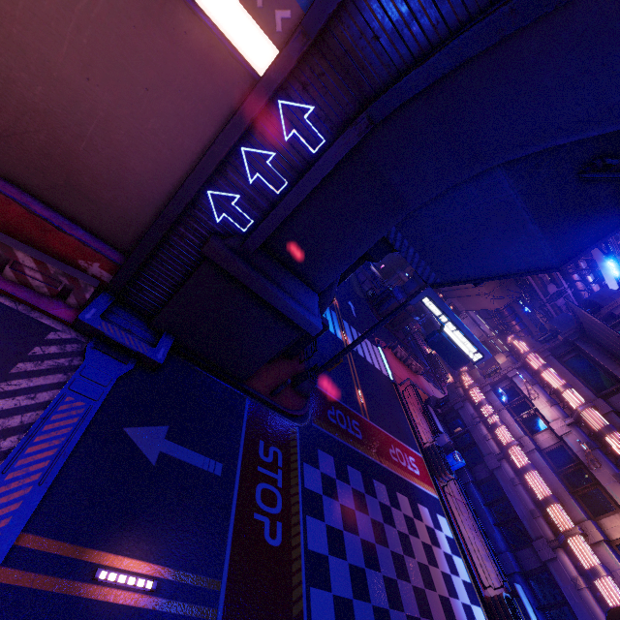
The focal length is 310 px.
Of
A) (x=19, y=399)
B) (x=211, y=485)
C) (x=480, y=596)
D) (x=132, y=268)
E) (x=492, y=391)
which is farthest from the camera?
(x=492, y=391)

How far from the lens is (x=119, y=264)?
9.27 m

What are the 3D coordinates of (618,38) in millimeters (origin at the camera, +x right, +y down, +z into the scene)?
(4386, -3862, 4406)

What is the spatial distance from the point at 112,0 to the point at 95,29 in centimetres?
70

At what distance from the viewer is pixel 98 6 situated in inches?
259

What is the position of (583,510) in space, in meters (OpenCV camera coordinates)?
(14.88, 10.88, 16.86)

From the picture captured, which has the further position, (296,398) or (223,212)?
(296,398)

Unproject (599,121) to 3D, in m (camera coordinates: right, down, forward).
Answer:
(5.07, -3.30, 5.44)

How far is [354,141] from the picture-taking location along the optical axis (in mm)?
7699

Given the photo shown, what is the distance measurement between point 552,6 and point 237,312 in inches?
356

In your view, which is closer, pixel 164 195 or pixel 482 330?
pixel 164 195

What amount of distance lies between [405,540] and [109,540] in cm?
1185

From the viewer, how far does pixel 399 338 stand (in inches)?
1524

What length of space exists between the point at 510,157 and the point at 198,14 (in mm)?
7599

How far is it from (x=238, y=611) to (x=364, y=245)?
9.70 m

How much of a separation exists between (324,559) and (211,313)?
8372 millimetres

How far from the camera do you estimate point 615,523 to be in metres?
15.8

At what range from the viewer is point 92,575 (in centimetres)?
564

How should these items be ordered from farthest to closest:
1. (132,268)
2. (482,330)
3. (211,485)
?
(482,330) > (132,268) > (211,485)

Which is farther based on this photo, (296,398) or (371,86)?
(296,398)

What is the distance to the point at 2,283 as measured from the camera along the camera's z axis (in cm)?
770

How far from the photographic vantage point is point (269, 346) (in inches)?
427

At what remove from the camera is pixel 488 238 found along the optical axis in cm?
1042
